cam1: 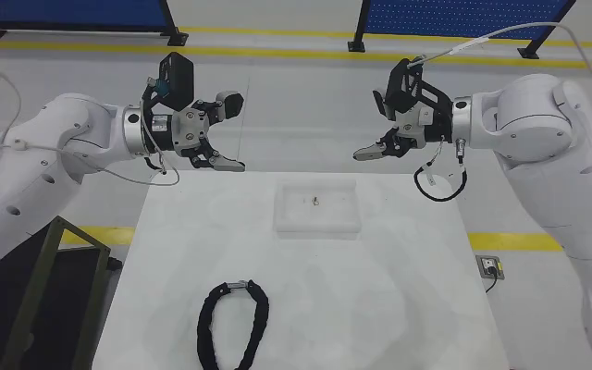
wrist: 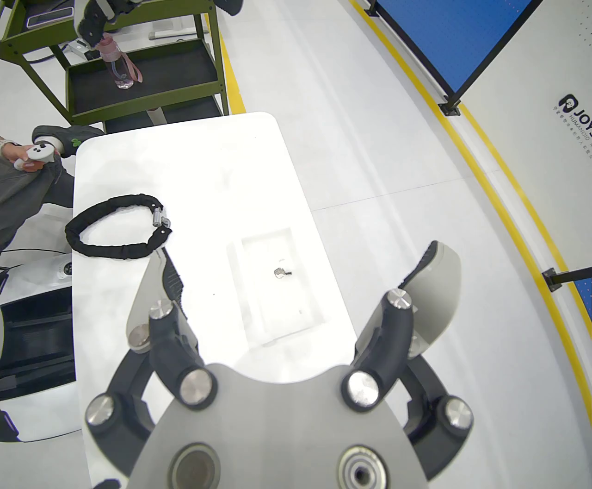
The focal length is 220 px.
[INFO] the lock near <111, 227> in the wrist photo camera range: 53.5 cm
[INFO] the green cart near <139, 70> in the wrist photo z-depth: 100.2 cm
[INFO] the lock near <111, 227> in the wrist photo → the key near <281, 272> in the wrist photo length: 43.2 cm
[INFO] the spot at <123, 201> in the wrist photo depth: 54.1 cm
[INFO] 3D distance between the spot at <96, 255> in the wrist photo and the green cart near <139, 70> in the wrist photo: 102.4 cm
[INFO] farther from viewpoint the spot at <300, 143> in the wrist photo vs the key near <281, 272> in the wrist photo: the spot at <300, 143> in the wrist photo
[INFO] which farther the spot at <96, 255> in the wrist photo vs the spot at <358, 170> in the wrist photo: the spot at <358, 170> in the wrist photo
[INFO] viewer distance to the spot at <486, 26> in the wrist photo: 130.4 cm
